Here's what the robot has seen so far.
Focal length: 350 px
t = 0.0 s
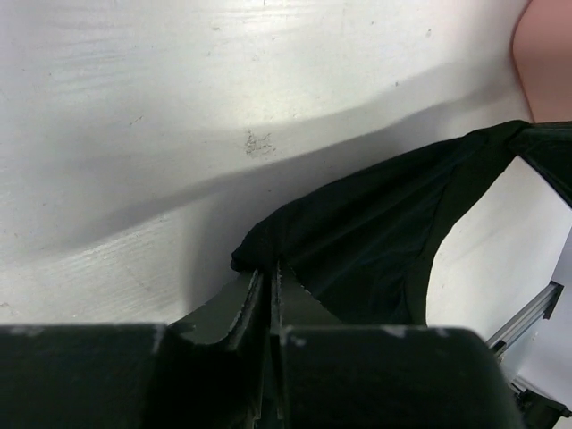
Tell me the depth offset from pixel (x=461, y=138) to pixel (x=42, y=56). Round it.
-10 centimeters

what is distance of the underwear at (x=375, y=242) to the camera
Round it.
24 centimeters

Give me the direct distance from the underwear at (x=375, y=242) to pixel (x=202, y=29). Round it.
17 centimeters

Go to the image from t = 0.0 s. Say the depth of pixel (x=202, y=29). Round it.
14 centimeters

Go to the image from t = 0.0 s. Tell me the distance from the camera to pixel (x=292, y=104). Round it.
18 centimeters

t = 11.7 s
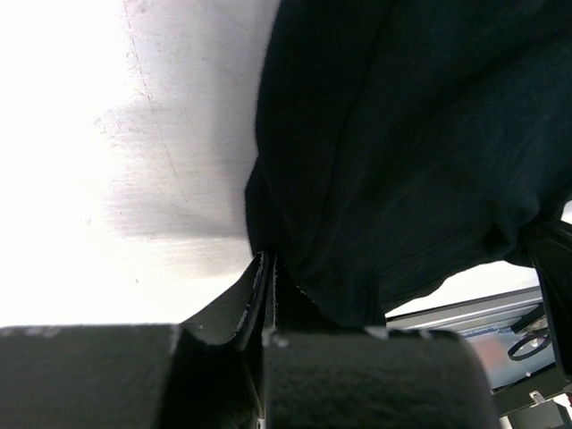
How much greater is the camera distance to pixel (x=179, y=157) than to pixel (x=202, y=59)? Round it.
2 centimeters

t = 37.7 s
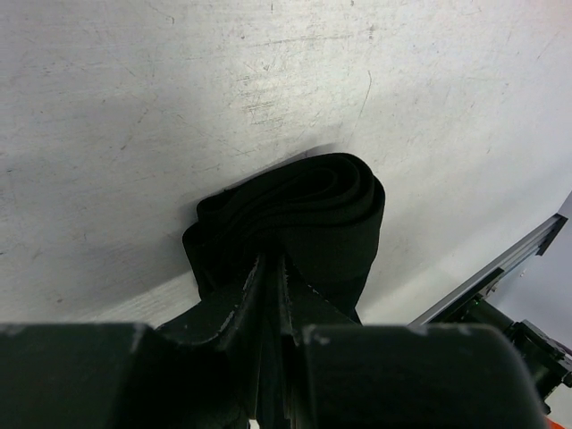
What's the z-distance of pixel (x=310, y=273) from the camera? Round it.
17 centimeters

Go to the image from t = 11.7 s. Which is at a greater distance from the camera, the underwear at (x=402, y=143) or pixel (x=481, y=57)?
The underwear at (x=402, y=143)

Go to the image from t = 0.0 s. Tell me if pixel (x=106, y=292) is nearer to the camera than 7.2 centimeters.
No

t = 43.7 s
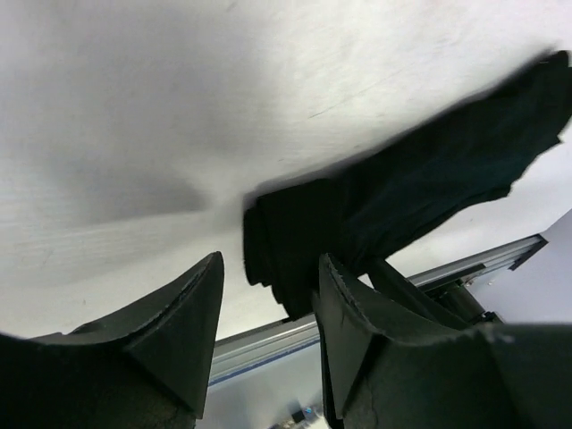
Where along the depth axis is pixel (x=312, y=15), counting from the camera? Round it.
12 centimeters

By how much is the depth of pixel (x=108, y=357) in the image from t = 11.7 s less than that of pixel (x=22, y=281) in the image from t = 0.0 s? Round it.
11 centimeters

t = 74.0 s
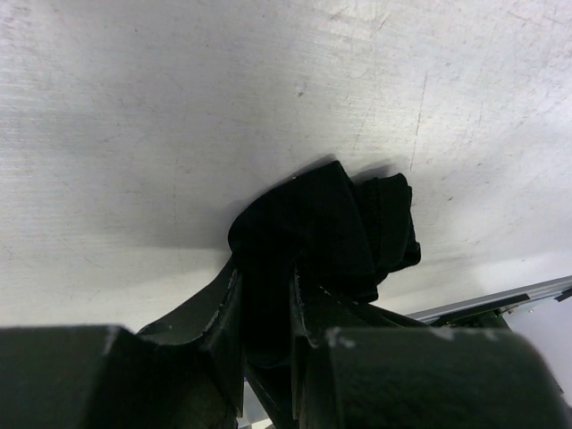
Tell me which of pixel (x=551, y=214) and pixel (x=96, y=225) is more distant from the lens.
Pixel (x=551, y=214)

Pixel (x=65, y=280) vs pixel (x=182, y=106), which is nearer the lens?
Pixel (x=182, y=106)

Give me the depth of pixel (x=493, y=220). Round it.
23 centimeters

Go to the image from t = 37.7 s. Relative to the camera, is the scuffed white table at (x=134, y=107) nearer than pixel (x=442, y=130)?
Yes

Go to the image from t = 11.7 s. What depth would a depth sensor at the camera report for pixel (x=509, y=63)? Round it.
11 centimeters

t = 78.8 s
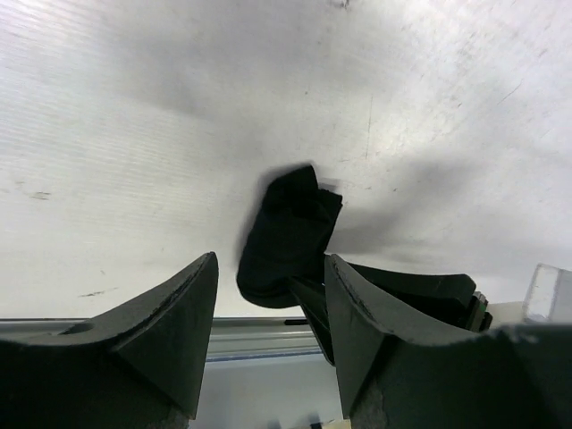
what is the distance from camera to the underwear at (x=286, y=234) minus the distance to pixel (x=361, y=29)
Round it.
6 centimeters

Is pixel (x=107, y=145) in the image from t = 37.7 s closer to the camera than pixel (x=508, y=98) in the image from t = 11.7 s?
Yes

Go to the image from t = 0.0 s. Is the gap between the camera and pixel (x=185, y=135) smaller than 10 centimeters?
No

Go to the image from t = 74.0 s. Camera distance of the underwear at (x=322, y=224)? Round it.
13 centimeters

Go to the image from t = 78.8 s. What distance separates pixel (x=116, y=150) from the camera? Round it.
19 centimeters

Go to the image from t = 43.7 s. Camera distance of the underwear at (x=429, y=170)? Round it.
20 centimeters

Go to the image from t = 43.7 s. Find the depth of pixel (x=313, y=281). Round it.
20 centimeters

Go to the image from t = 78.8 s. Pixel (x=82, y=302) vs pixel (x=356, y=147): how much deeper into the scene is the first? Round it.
5 centimeters

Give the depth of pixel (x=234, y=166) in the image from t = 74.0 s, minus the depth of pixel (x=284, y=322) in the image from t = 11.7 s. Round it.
3 centimeters

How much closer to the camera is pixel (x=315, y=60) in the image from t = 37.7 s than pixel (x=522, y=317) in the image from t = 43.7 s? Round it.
61 centimeters

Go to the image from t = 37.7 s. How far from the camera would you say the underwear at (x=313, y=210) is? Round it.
15 centimeters

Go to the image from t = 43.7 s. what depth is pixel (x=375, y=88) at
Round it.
16 centimeters

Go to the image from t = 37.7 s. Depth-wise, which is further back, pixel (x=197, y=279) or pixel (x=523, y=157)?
Pixel (x=523, y=157)

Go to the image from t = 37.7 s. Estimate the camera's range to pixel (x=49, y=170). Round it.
9 centimeters

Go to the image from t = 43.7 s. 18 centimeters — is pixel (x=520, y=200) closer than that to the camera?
No

